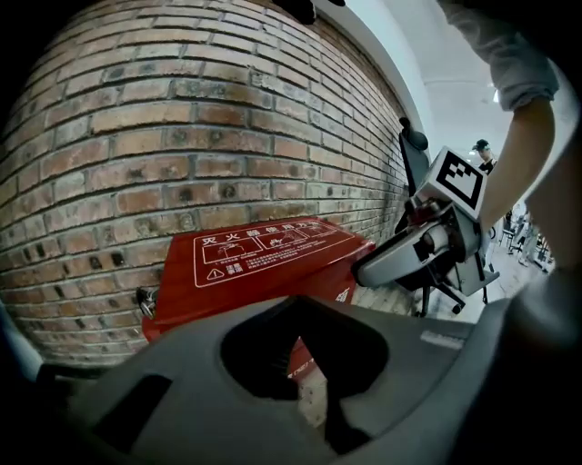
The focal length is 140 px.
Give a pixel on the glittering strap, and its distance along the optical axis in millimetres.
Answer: There isn't a glittering strap in this view.
What is the depth value of the spot at (x=404, y=149) in millimetres? Tell me briefly.
Answer: About 568 mm.
Where in the image can you see the box?
Answer: (x=265, y=259)
Estimate the camera's range to the spot at (x=360, y=288). [millimetres] Tell me briefly.
Answer: The spot at (x=360, y=288) sits about 851 mm away.
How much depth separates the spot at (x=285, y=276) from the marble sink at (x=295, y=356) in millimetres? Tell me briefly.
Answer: The camera can't see the marble sink from here.
